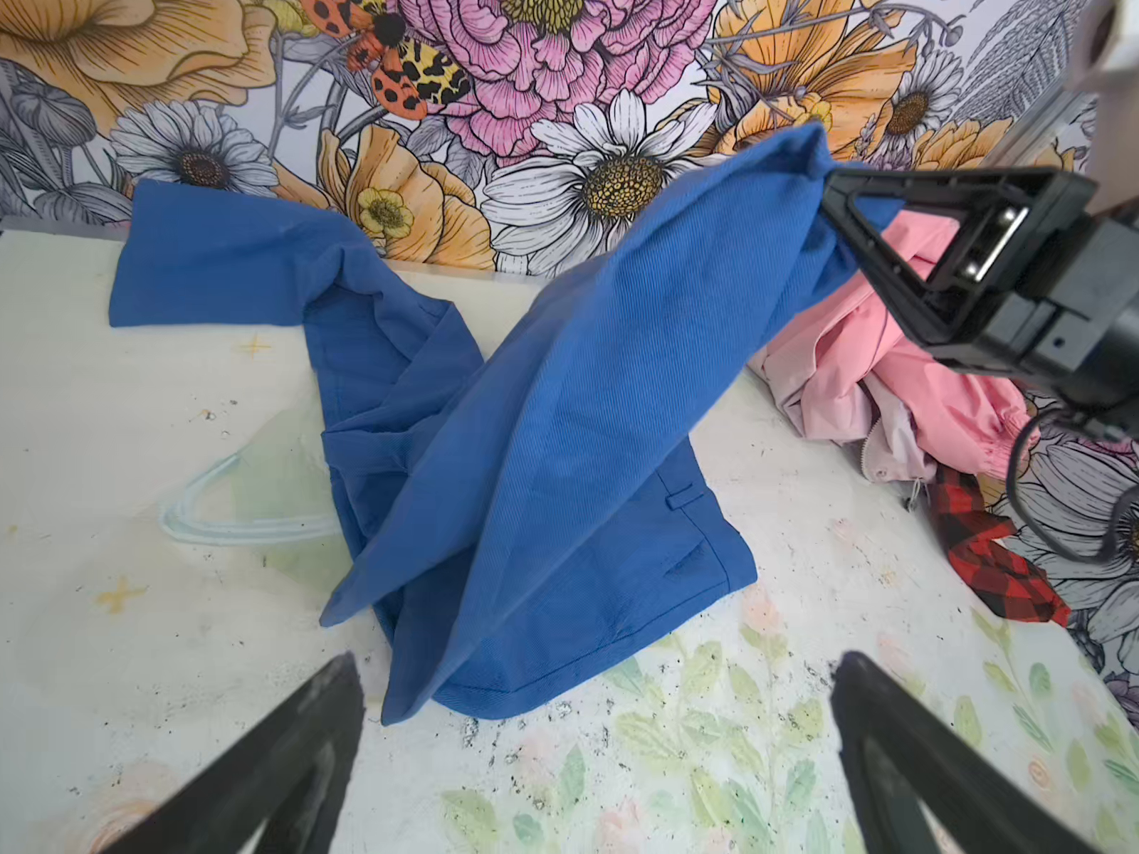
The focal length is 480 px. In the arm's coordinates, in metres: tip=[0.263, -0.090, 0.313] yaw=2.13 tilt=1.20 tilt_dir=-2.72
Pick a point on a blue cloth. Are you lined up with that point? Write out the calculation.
Blue cloth: pixel (539, 531)
Where the gripper would land if lowered vertically: (446, 808)
Error right in the picture ≈ 0.007 m
Error up in the picture ≈ 0.084 m
Picture right, in the arm's axes = (cos(yaw), sin(yaw)) = (cos(2.13), sin(2.13)) = (-0.531, 0.848)
Picture up, in the arm's axes = (-sin(yaw), cos(yaw)) = (-0.848, -0.531)
Move = error right × picture right + error up × picture up = 0.007 × (-0.531, 0.848) + 0.084 × (-0.848, -0.531) = (-0.075, -0.039) m
Goal = tip + move = (0.263, -0.090) + (-0.075, -0.039) = (0.188, -0.129) m
Length of the move = √((-0.075)² + (-0.039)²) = 0.085 m
Lined up (within 0.02 m)? 0.085 ≥ 0.02, so no
